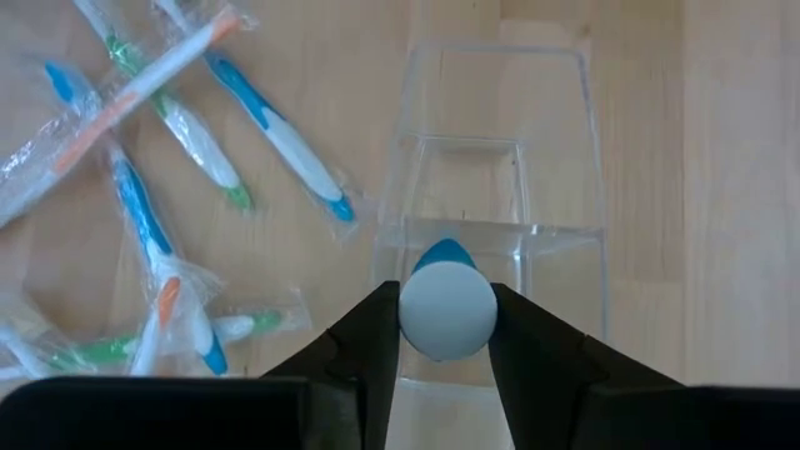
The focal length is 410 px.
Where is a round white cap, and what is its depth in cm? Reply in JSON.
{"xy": [446, 310], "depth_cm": 9.1}
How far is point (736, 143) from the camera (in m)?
0.198
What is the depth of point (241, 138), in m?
0.209
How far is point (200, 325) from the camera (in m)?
0.183
